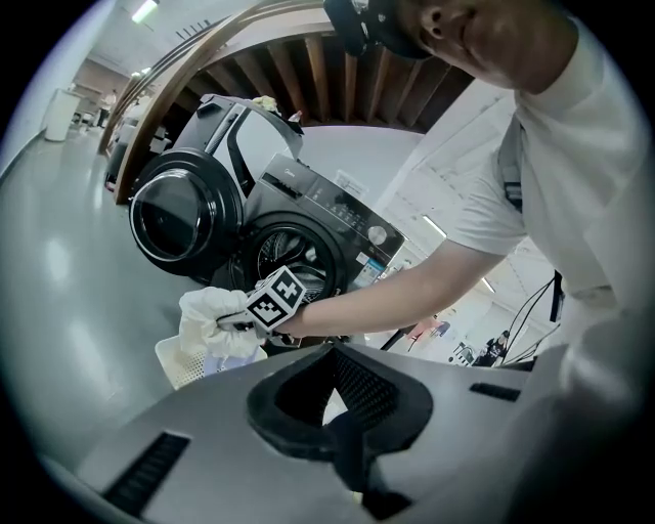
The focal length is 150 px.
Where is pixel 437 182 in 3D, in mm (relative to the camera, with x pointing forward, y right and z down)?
(2214, 1904, -1440)

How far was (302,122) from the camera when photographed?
5.161 ft

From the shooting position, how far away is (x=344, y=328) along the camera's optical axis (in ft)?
0.839

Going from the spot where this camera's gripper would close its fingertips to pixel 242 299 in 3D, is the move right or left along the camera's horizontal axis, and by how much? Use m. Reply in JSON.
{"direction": "left", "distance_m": 0.194}

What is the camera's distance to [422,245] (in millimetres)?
4281

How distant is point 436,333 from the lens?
9.097ft

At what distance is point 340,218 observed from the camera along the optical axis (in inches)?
20.45

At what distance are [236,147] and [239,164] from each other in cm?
8.9

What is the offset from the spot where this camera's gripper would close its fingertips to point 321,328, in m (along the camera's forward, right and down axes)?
(0.152, -0.022, 0.060)

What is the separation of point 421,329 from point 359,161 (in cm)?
280.7

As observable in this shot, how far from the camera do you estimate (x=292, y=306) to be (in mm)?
243

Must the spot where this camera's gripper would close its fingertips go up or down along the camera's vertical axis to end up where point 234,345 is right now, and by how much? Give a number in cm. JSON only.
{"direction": "down", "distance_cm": 11.6}

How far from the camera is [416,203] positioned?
348.4 centimetres

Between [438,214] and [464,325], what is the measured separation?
3406 mm

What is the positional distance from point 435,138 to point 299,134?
167.1cm

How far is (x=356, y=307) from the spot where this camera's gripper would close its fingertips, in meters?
0.146

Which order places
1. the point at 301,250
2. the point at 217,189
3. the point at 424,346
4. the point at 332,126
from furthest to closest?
the point at 424,346, the point at 332,126, the point at 301,250, the point at 217,189

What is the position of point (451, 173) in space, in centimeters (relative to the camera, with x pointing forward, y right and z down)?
(188.1, 196.1, -145.8)

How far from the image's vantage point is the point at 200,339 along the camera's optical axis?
248 mm

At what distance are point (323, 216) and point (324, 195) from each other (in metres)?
0.072

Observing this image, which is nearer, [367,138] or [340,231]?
[340,231]

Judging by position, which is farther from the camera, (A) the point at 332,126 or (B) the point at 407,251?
(B) the point at 407,251

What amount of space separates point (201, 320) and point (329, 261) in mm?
425

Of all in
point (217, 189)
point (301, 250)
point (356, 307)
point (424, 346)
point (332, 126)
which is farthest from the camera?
point (424, 346)

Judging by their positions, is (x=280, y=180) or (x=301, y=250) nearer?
(x=280, y=180)

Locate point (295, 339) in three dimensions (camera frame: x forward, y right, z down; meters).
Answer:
(0.311, -0.074, 0.163)

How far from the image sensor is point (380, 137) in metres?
1.624
